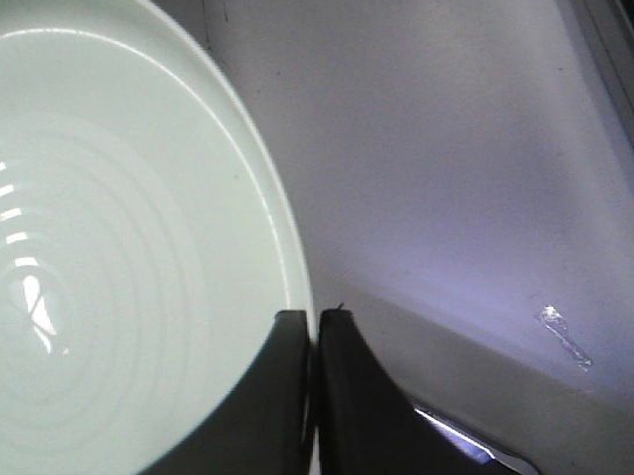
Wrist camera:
Estimate the camera's range to pixel [543, 179]. Use a full sentence.
From where the picture was taken, pixel [543, 179] is about 1.032 m away.
Please report the distance between the lens and pixel [110, 367]. Use a full sentence.
The estimated depth of pixel [110, 367] from the camera is 0.146 m.
What's the range from the camera to pixel [65, 426]? Use a full sentence.
The z-distance from the camera to pixel [65, 426] is 0.150 m.
Is pixel [429, 165] nearer to the camera than pixel [115, 301], or the other way round? Use a full sentence.
Between pixel [115, 301] and pixel [429, 165], the one that comes first in depth is pixel [115, 301].
How far off is pixel [264, 427] from whoever took this picture? Use a full sentence.
The camera is separated from pixel [264, 427] by 0.075 m.
Let me know whether pixel [220, 385] is farther from the camera than 0.078 m. (Y/N)
Y
How far does pixel [65, 426] sit from pixel [115, 301]? Use a full sentence.
The real-world distance between pixel [115, 301] and pixel [65, 426] is approximately 0.035 m.
